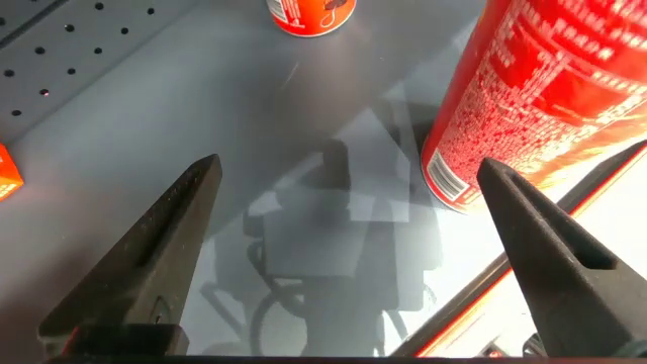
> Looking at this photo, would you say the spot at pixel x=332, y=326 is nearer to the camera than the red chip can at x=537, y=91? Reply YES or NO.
NO
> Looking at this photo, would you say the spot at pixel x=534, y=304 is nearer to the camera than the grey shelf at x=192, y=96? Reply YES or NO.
YES
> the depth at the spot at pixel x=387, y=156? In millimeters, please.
219 millimeters
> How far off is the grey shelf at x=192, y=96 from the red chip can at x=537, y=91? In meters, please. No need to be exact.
0.22 meters
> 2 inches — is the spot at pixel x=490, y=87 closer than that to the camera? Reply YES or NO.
NO
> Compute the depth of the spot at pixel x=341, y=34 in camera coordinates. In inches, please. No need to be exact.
10 inches
